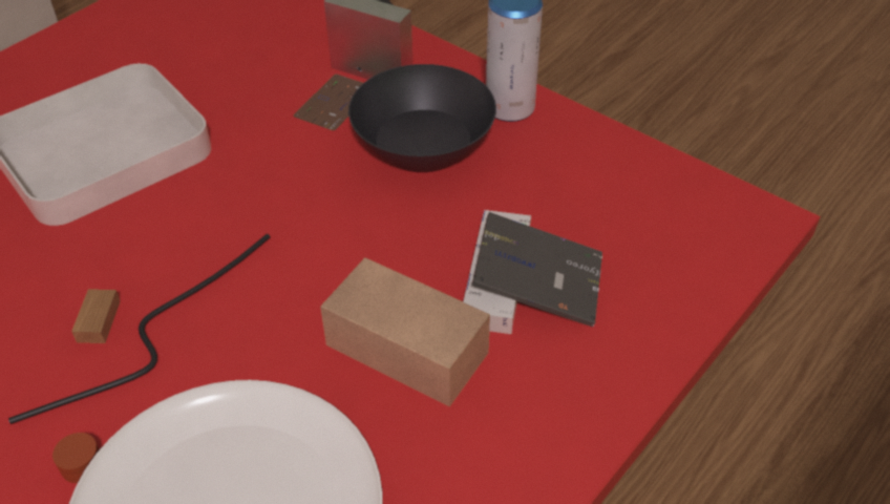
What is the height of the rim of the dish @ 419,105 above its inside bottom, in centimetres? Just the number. 4.0
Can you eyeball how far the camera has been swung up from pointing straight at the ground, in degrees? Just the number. 44
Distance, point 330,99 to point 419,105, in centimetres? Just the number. 10.1
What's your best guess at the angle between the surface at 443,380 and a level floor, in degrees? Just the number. 90
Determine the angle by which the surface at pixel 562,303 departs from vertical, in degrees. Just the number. 73
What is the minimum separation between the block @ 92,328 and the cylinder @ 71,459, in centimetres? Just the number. 10.3
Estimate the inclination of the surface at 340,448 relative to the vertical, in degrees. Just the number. 65
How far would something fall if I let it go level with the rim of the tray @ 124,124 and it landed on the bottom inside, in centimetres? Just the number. 2.9
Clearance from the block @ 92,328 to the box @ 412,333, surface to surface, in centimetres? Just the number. 18.9
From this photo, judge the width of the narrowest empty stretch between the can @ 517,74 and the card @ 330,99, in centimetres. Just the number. 12.5
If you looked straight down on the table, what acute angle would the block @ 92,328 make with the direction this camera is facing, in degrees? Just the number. 3
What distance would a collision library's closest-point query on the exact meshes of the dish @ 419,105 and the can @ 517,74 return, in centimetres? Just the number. 0.8
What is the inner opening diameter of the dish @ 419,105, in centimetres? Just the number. 14.6
